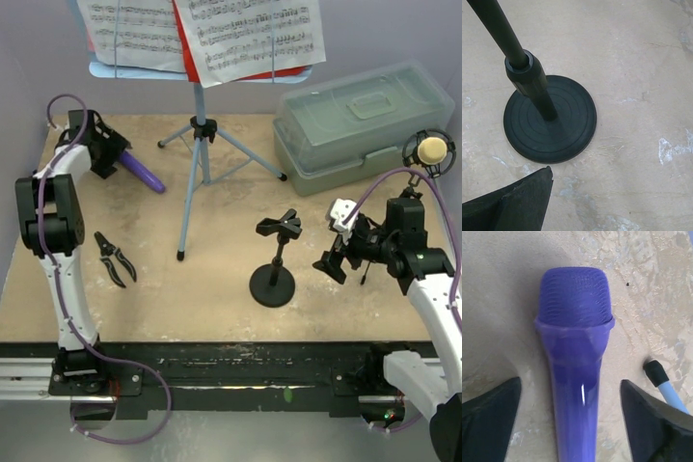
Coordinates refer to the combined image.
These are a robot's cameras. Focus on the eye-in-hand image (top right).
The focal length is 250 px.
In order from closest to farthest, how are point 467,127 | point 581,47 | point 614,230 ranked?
point 614,230 < point 467,127 < point 581,47

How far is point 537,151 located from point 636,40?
20.3 centimetres

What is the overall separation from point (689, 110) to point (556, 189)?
0.197 metres

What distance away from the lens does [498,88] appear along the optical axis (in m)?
0.330

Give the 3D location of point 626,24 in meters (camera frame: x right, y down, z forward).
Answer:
(0.071, -0.133, 0.349)

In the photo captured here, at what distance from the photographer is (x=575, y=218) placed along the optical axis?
11.17 inches

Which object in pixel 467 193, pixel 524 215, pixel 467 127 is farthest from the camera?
pixel 467 127

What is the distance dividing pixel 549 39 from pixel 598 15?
79 millimetres

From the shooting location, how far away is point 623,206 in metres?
0.284

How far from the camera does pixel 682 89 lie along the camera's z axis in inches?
12.56

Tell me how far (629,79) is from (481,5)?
237 millimetres

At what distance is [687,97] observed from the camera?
315 mm

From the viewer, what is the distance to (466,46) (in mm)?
348

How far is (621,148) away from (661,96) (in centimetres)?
9.0

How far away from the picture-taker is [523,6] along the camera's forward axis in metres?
0.362

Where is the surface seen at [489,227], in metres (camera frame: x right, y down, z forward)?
(-0.027, 0.036, 0.085)

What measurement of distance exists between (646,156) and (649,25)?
195 mm

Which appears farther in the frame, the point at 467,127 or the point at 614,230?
the point at 467,127

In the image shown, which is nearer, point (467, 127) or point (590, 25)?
point (467, 127)

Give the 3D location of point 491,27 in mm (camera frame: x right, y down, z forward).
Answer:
(-42, -44, 131)

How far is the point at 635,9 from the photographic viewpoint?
356 mm

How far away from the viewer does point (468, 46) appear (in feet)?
1.140
